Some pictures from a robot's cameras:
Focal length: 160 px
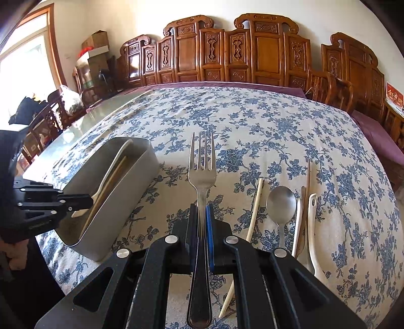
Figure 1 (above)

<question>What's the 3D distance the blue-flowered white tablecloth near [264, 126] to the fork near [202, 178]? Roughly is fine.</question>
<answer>265mm</answer>
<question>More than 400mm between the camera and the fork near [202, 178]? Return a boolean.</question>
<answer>False</answer>
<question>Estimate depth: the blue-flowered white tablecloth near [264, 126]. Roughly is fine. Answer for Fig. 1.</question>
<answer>337mm</answer>
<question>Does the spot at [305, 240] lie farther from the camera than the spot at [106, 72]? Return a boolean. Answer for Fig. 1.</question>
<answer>False</answer>
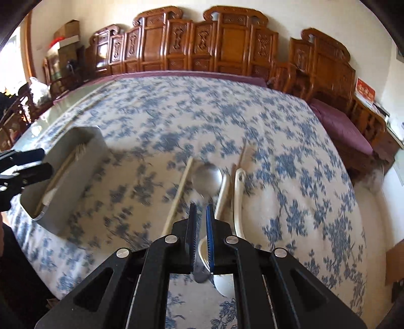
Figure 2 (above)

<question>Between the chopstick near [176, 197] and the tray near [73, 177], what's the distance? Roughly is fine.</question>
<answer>171mm</answer>
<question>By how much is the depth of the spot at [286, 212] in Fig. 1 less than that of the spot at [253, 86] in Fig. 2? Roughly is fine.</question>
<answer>376mm</answer>
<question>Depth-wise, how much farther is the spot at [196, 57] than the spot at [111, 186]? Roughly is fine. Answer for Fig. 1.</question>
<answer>862mm</answer>
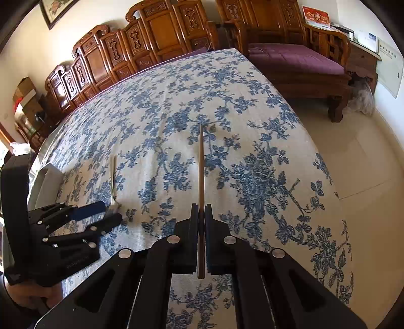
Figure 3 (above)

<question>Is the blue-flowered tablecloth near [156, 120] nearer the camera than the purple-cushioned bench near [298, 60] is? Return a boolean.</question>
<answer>True</answer>
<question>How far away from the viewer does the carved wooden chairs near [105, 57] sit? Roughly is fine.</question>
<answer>932mm</answer>
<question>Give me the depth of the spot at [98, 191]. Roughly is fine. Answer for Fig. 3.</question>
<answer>224mm</answer>
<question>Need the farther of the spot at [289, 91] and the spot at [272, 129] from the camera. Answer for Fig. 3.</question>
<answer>The spot at [289, 91]</answer>
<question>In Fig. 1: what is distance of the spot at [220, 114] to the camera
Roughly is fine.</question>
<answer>400mm</answer>
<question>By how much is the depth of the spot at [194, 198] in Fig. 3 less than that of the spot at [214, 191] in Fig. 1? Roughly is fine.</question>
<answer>51mm</answer>
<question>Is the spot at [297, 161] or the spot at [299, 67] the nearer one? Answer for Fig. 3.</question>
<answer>The spot at [297, 161]</answer>
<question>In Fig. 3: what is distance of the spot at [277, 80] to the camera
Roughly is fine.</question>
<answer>604mm</answer>
